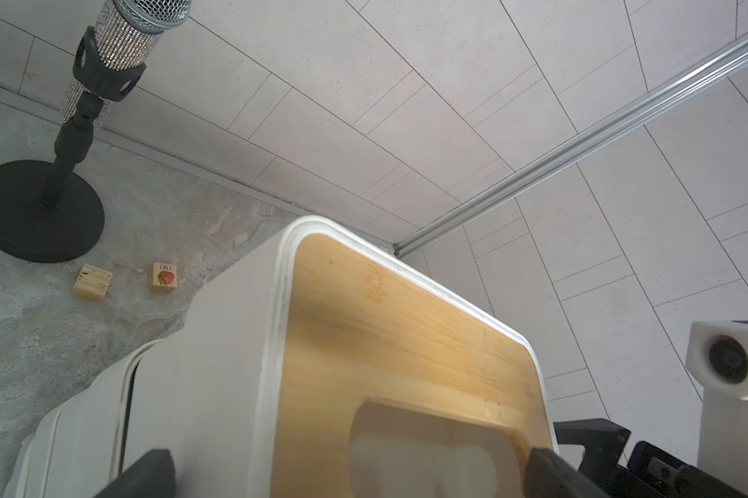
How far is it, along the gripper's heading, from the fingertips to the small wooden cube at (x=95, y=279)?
29 cm.
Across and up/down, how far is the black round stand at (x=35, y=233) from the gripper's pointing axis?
33 cm to the left and 7 cm down.
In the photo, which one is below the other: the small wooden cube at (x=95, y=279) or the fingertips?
The fingertips.
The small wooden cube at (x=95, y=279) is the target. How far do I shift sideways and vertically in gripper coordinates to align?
28 cm to the left and 12 cm down.
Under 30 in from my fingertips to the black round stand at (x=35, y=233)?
Yes.
